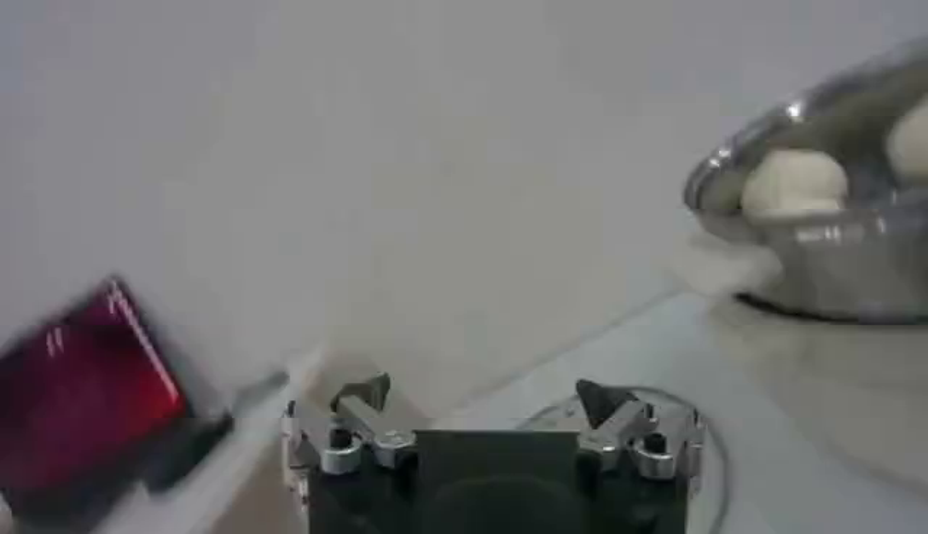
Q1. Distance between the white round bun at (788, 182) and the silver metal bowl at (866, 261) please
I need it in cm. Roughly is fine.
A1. 17 cm.

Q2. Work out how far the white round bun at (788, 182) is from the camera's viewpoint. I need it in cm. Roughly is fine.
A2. 39 cm.

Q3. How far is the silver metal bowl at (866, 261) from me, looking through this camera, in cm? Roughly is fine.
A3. 25 cm.

